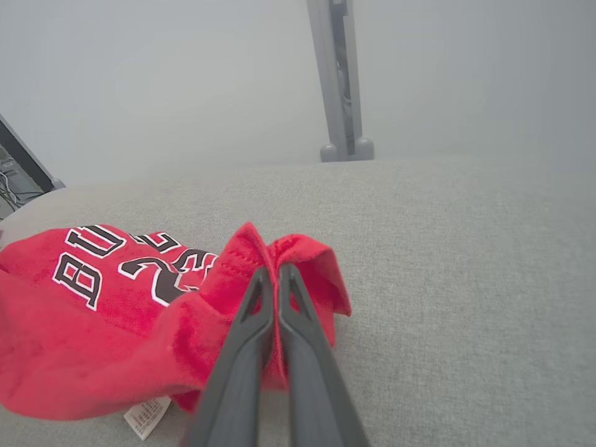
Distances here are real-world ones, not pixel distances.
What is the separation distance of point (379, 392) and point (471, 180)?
0.754 ft

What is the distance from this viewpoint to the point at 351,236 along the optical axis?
0.905 ft

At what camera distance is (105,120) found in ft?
2.600

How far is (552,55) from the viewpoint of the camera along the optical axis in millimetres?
519

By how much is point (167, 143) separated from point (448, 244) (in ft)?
2.479

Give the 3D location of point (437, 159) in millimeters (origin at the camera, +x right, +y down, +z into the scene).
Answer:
(154, -71, 359)

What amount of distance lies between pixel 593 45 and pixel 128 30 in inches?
32.36

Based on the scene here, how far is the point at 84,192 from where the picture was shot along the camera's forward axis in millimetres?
514

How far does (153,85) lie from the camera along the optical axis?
70.0cm

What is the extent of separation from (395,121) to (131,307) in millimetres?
610

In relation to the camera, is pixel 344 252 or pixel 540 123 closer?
pixel 344 252

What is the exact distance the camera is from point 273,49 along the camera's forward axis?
60.4 centimetres

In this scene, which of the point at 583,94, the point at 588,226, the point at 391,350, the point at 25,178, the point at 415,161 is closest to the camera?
the point at 391,350

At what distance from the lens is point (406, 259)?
0.801 ft

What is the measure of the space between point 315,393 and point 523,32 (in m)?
0.658

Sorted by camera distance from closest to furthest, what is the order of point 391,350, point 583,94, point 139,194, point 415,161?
point 391,350, point 415,161, point 139,194, point 583,94

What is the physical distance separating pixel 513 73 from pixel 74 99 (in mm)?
971

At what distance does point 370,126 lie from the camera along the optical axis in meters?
0.672

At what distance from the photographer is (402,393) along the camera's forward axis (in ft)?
0.561

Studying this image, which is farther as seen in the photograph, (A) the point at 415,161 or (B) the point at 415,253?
(A) the point at 415,161

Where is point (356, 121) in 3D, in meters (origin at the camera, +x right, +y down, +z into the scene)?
(0.121, -0.212, 0.674)

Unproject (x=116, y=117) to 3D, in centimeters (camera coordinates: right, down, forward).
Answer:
(-47.2, -27.7, 77.8)

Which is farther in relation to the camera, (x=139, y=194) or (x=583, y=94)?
(x=583, y=94)
